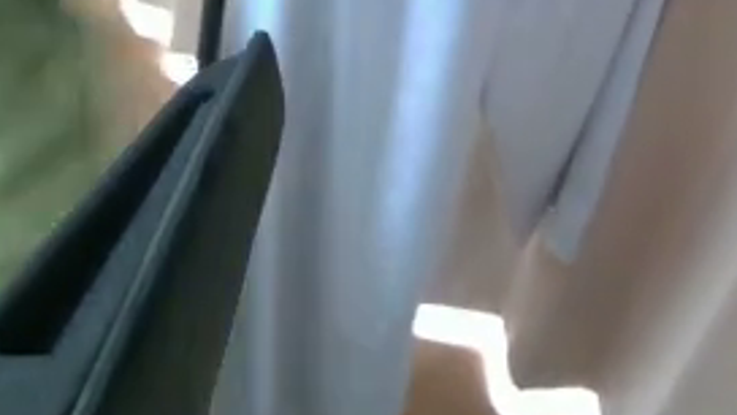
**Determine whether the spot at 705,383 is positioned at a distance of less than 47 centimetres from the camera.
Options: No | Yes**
No

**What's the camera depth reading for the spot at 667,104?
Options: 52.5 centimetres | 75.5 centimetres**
75.5 centimetres

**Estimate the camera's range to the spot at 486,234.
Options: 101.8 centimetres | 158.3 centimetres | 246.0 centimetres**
101.8 centimetres

